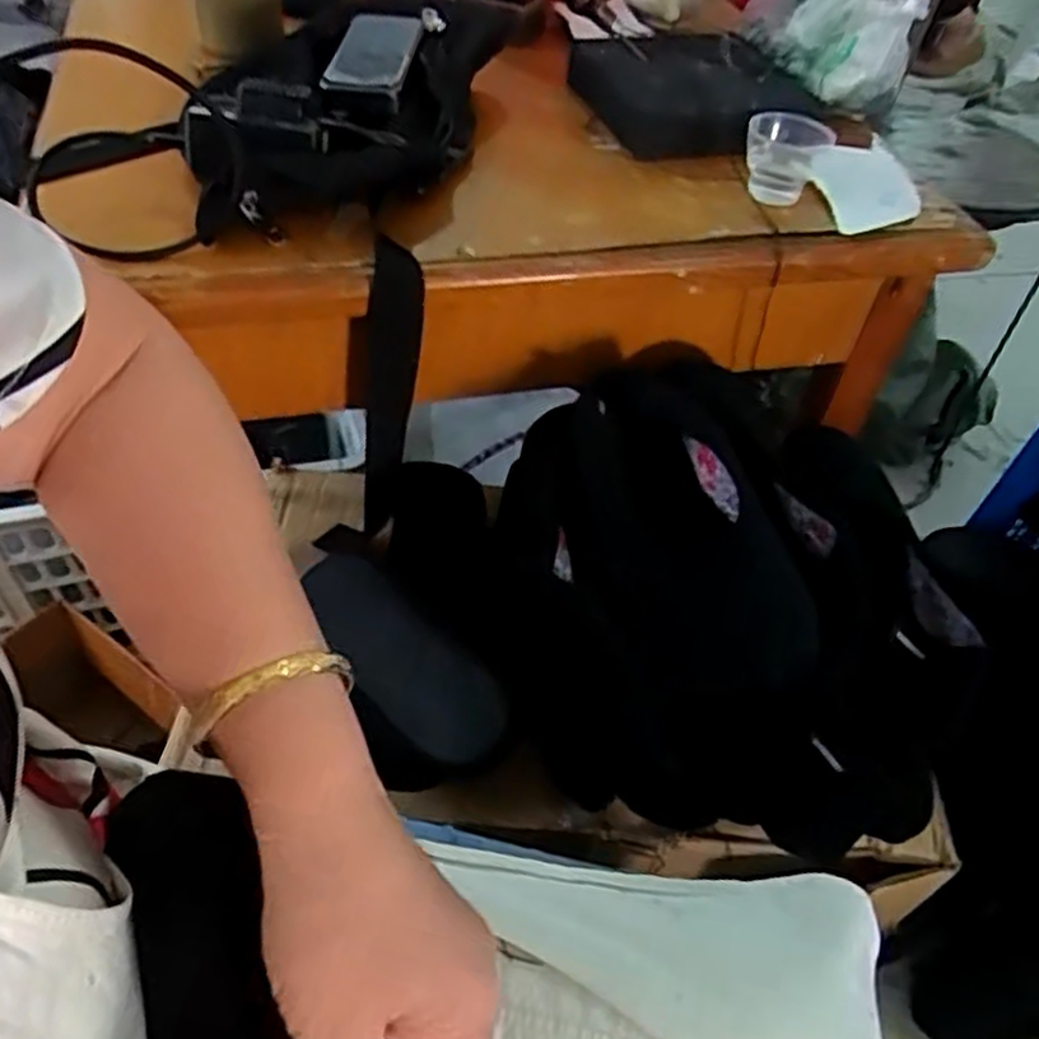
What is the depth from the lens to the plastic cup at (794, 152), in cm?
56.7
